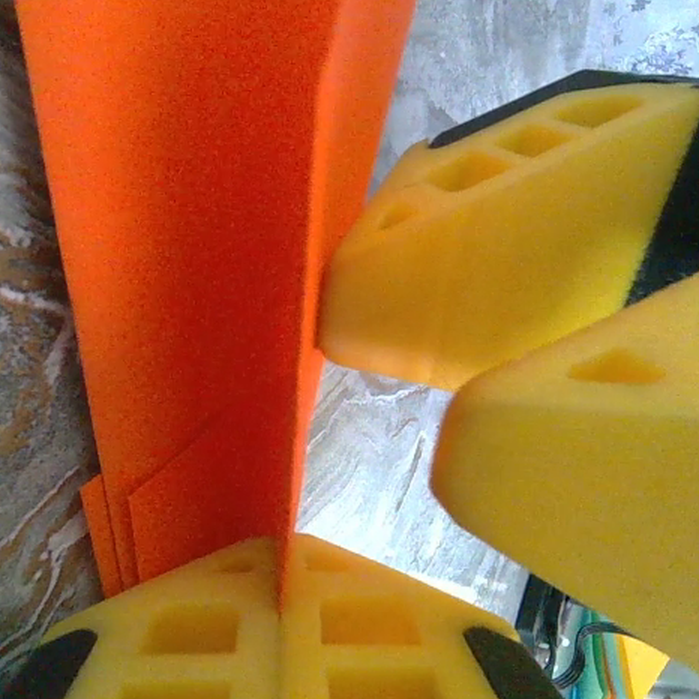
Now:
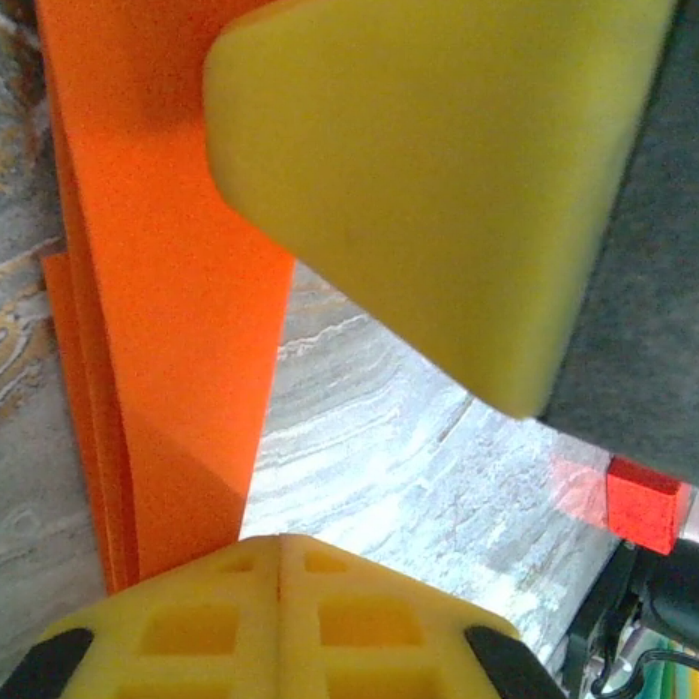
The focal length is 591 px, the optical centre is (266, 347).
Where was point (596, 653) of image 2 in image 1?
[541, 640]
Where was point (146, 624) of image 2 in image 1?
on the gripper
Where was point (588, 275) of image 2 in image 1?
moved
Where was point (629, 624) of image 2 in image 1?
[563, 606]
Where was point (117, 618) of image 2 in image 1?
on the gripper
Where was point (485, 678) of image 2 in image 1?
on the gripper
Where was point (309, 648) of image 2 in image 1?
on the gripper
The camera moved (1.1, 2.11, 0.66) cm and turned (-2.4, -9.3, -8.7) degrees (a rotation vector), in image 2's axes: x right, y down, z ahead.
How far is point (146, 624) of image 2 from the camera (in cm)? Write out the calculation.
In image 1: it moves with the camera, so can't triangulate
Depth ≈ 6.6 cm
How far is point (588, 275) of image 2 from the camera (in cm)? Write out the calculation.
In image 1: it moved, so can't triangulate
Depth ≈ 4.1 cm
